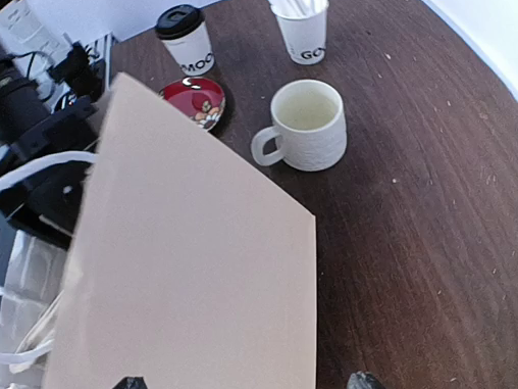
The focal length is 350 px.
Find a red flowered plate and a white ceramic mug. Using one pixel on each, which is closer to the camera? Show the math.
Red flowered plate: pixel (197, 96), depth ≈ 57.3 cm
White ceramic mug: pixel (310, 136), depth ≈ 40.1 cm
Compare the depths: 40.1 < 57.3
Answer: white ceramic mug
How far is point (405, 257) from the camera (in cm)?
39.1
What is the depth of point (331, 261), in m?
0.413
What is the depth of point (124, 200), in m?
0.168
